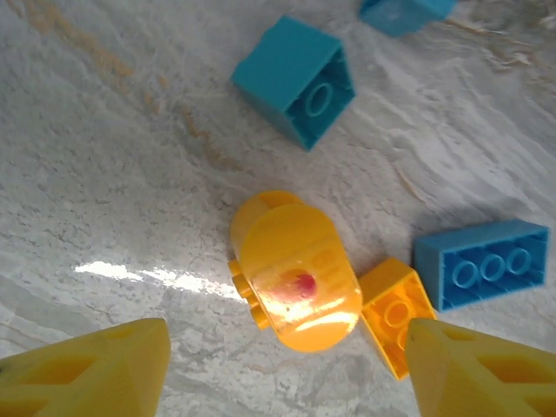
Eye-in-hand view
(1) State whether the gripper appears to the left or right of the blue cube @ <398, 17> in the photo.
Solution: Left.
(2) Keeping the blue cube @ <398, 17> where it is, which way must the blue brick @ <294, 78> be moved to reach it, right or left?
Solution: Right.
